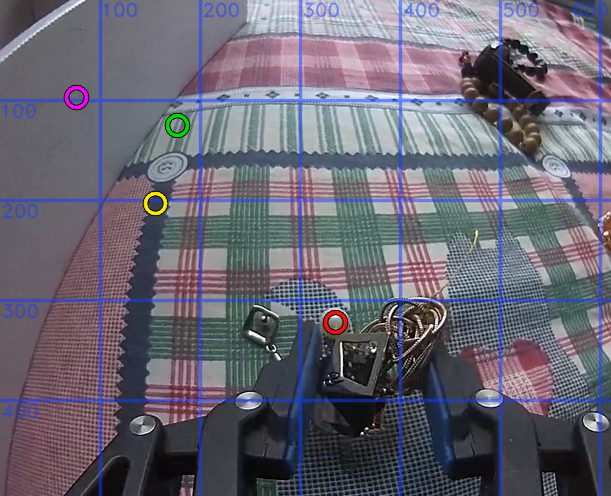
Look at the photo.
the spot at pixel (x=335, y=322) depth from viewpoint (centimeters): 12.7
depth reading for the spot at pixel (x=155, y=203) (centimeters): 16.8
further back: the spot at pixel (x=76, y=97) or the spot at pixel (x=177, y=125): spot at pixel (x=177, y=125)
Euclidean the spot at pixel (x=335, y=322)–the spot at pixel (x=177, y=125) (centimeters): 15.6
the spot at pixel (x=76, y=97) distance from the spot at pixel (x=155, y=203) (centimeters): 6.6
